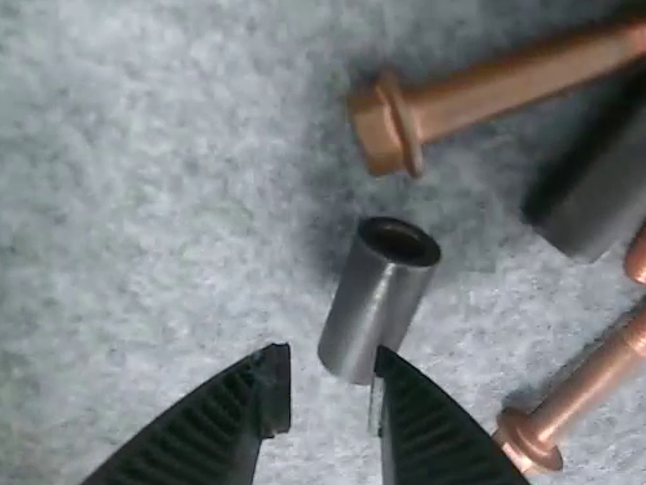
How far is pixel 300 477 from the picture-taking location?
175 millimetres

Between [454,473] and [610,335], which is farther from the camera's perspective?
[610,335]

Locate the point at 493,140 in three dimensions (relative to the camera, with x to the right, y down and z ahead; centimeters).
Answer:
(3.4, -2.0, 11.8)

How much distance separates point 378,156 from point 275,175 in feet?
0.087

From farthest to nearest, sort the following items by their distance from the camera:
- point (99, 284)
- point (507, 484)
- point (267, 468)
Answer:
point (267, 468), point (99, 284), point (507, 484)

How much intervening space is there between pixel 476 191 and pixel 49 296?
0.323 ft

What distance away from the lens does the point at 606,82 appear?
11.2 centimetres

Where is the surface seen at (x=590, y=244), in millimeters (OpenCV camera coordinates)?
(52, 0, 112)

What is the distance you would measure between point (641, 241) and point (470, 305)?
0.040 metres

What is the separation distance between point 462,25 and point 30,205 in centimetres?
9.2

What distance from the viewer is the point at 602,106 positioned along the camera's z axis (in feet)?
0.375

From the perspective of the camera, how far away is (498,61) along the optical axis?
0.332 ft

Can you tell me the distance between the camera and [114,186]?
0.121 meters

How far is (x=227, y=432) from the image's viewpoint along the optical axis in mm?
102

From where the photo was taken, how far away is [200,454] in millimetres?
96

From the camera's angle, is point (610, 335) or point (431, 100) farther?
point (610, 335)

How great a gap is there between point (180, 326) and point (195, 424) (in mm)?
42

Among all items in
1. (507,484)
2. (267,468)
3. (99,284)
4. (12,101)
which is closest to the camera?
(507,484)

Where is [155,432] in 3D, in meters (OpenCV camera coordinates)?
(-0.029, 0.033, 0.100)

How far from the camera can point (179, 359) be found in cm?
14.7

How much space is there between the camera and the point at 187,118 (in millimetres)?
114

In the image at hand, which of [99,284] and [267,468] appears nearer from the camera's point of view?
[99,284]

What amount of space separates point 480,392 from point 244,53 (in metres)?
0.106
